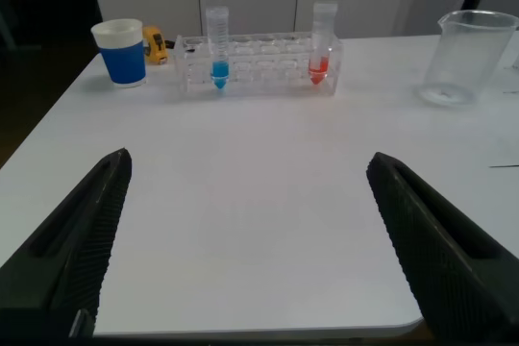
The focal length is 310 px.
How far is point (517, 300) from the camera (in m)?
0.062
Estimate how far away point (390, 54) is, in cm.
57.0
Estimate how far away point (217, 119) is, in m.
0.430
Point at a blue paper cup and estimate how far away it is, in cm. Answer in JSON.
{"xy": [117, 34], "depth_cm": 45.4}
